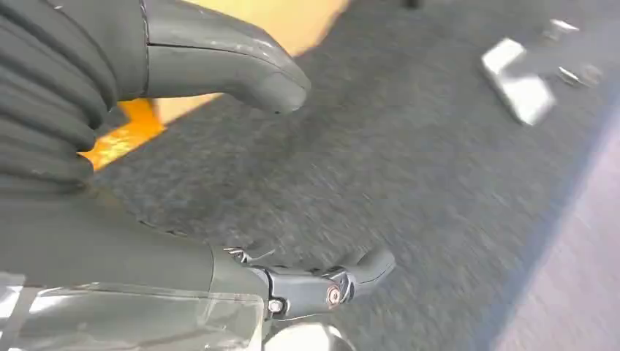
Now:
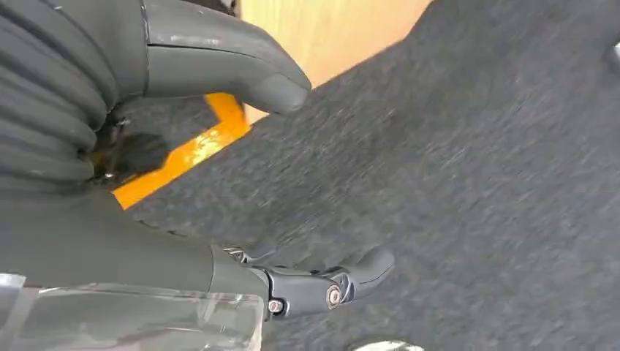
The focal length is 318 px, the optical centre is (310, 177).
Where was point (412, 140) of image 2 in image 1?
[325, 139]
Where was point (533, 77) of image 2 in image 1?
[426, 85]
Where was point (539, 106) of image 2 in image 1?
[432, 110]
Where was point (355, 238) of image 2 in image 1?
[274, 233]
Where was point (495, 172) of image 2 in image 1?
[397, 167]
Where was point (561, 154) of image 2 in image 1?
[450, 151]
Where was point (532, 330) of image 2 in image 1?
[429, 302]
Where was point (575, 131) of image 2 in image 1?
[459, 131]
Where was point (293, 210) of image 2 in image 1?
[211, 208]
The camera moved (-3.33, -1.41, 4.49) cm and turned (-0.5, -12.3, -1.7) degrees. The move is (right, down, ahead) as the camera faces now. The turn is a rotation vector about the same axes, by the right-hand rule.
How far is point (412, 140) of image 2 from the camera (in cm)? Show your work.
Match in image 1: (325, 139)
Lens distortion: small
Corrected for the turn = (325, 139) rotated by (0.5, 12.3, 1.7) degrees = (396, 136)
Shift in x = 396 − 412 = -16 px
Pixels from centre = 396 − 310 = 86 px
Depth = (focal length × move right − pixels from centre × move ahead) / shift = (318 × (-3.33) − 86 × 4.49) / (-16) = (-1058.94 − 386.14) / (-16) = -1445.08 / (-16) = 90.3 cm
